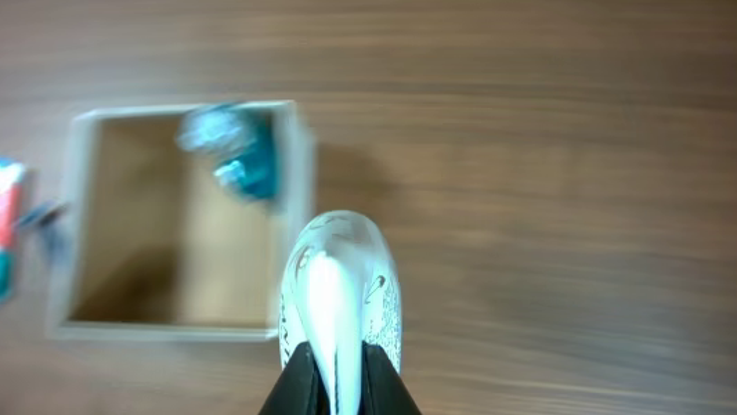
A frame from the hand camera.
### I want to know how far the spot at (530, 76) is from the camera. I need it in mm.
Roughly 455 mm.

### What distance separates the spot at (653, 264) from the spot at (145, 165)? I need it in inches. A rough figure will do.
Roughly 20 in.

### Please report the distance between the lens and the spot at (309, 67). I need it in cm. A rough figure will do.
Roughly 48 cm.

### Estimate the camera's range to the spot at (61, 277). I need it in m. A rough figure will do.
Roughly 0.46 m.

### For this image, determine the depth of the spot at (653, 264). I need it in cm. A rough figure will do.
Roughly 41 cm.

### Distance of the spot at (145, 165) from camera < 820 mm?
Yes.

